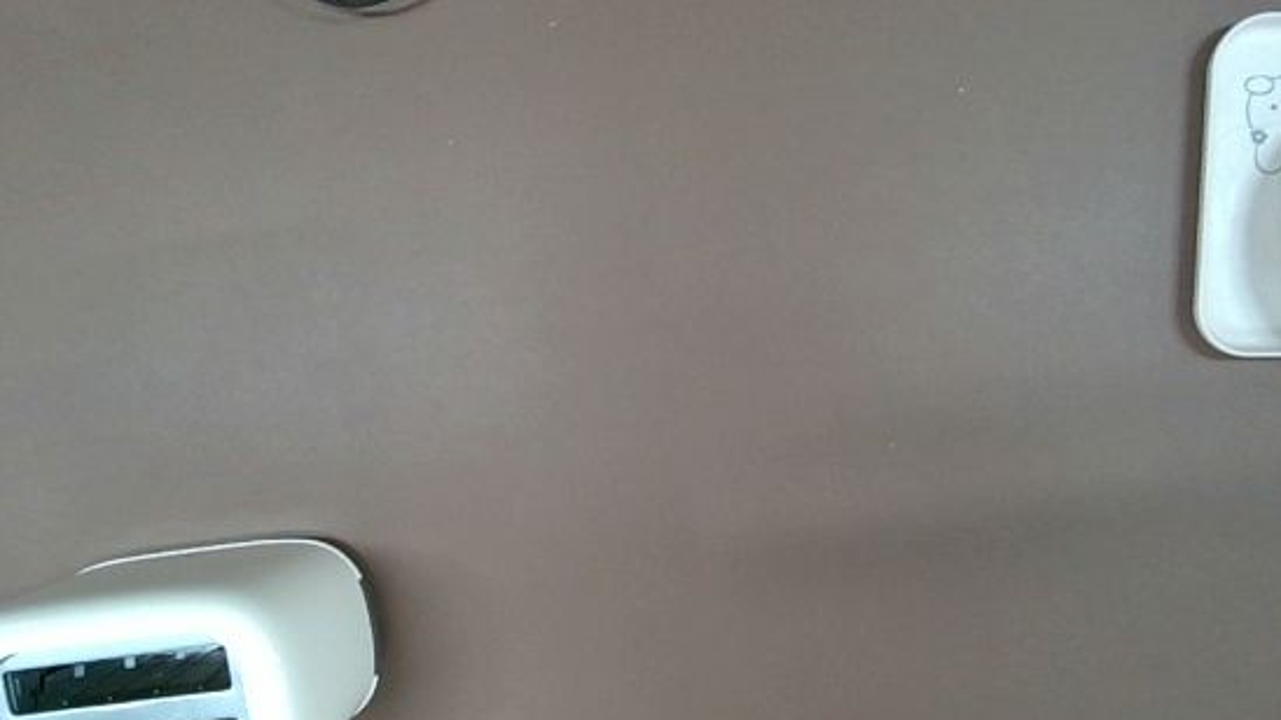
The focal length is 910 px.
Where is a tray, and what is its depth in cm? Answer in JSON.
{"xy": [1249, 239], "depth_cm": 59.7}
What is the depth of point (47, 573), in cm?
64.4
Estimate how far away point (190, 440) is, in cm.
63.3
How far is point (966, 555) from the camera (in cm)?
62.3
